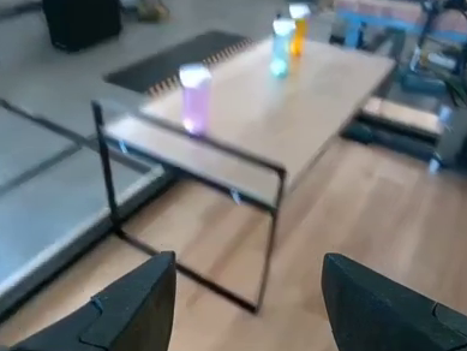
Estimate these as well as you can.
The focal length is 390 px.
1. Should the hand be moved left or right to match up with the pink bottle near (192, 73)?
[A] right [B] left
B
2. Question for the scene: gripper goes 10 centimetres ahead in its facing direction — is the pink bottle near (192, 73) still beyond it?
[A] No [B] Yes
B
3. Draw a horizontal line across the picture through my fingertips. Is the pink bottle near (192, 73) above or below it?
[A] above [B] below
A
